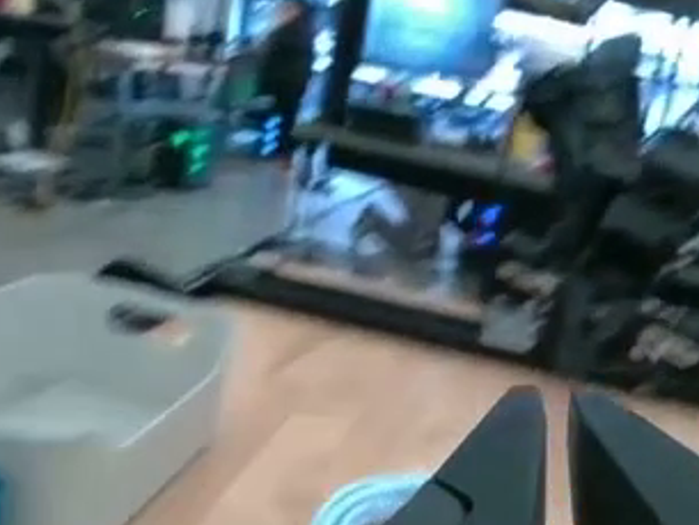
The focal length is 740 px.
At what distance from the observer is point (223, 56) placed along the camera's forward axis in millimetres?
5047

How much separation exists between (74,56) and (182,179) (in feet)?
3.001

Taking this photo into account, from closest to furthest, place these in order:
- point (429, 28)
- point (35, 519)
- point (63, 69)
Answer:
point (35, 519)
point (429, 28)
point (63, 69)

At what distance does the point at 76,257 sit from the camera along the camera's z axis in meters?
3.581

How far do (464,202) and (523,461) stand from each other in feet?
3.659

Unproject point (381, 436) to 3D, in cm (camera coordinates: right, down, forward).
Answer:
(2.5, 12.8, 54.8)

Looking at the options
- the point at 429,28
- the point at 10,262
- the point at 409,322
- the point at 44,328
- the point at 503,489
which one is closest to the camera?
the point at 503,489

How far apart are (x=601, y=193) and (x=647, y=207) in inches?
1.96

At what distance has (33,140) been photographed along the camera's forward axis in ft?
15.359

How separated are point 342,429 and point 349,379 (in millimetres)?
94

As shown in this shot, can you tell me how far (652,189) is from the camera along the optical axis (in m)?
0.604

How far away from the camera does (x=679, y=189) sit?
0.594 meters

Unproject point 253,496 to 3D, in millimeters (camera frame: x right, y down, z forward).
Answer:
(-55, 139, 453)

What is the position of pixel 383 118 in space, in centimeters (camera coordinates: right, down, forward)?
(6.2, -24.0, 125.6)

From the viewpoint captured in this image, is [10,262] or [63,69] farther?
[63,69]

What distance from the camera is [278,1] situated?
4.970m

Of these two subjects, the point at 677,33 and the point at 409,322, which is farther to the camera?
the point at 677,33

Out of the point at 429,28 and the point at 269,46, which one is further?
the point at 269,46

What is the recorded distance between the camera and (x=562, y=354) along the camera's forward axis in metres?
0.716

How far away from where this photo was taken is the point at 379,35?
3.890 feet

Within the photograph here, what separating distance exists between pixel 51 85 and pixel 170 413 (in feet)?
15.140

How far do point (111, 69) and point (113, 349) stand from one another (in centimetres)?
454.3

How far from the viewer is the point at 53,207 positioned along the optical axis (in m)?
4.305
